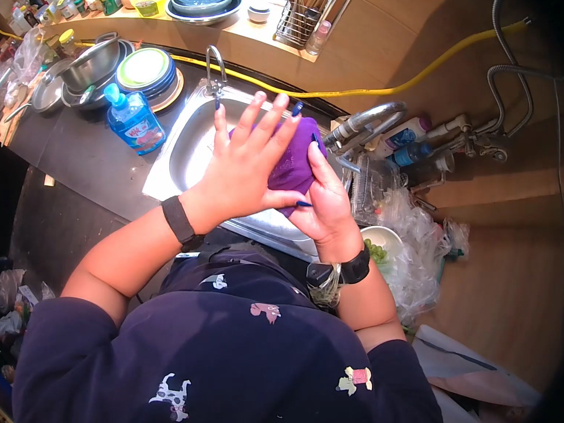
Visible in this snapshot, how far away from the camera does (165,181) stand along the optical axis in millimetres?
585

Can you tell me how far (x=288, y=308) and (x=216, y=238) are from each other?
16.94 inches

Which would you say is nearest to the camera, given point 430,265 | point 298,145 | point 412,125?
point 298,145

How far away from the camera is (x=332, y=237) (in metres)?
0.277

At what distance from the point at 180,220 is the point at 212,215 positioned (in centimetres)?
3.8

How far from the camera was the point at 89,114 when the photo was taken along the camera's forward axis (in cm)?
52.1

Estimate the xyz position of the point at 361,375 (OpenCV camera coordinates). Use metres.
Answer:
(0.084, 0.160, 0.169)

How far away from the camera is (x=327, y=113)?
73.6 centimetres

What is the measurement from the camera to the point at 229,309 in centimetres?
21.3

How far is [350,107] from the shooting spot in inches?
25.82

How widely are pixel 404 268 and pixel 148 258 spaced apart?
2.337 feet

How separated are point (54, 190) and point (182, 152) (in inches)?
57.52

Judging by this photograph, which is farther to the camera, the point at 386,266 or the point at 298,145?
the point at 386,266

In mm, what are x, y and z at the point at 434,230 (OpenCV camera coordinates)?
(480, 56, 586)

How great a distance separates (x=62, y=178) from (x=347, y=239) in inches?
32.80

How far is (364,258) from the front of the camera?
28.4 centimetres

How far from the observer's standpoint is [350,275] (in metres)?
0.281

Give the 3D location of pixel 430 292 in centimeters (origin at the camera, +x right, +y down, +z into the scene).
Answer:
(48.8, 25.4, 57.5)

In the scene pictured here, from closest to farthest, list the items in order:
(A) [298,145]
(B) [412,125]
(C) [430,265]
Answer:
(A) [298,145]
(B) [412,125]
(C) [430,265]

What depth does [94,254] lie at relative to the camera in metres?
0.203

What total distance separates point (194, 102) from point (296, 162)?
550 mm

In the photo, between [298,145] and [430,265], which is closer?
[298,145]

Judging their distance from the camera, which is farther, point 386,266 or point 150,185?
point 386,266
